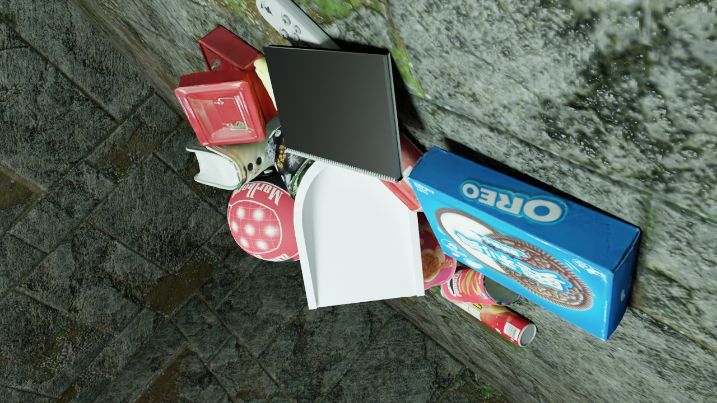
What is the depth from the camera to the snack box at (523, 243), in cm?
59.2
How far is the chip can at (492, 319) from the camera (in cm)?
106.3
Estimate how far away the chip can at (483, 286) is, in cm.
88.8
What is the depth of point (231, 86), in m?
0.840
